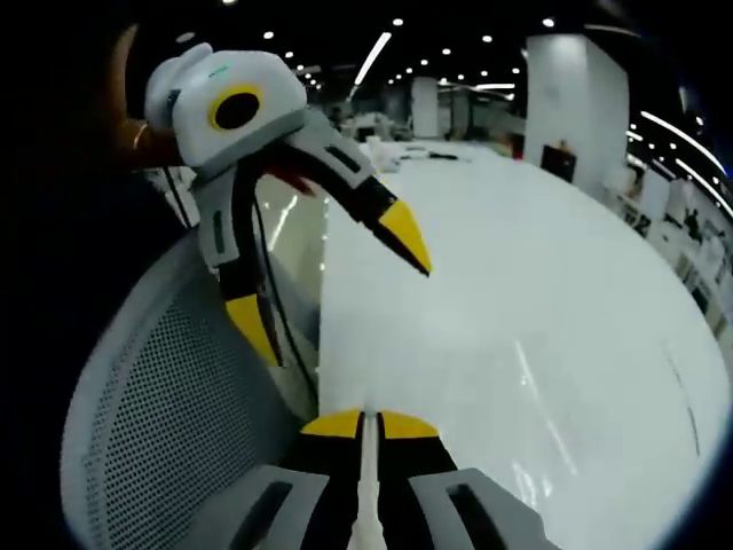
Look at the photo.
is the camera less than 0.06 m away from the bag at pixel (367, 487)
No
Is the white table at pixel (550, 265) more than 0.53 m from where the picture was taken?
No
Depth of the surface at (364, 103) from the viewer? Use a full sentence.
The camera sees the surface at (364, 103) at a depth of 4.073 m.
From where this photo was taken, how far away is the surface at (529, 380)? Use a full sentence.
The range from the camera to the surface at (529, 380) is 0.202 m.
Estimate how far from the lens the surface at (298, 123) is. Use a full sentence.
In camera coordinates, the surface at (298, 123) has a depth of 0.112 m.
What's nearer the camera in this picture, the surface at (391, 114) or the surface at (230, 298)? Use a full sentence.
Looking at the surface at (391, 114) and the surface at (230, 298), what sits nearer the lens is the surface at (230, 298).
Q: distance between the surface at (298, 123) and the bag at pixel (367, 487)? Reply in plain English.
Straight-line distance, the surface at (298, 123) to the bag at pixel (367, 487): 0.258 m.
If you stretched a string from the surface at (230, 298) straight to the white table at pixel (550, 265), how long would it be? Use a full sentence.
The real-world distance between the surface at (230, 298) and the white table at pixel (550, 265) is approximately 0.462 m.
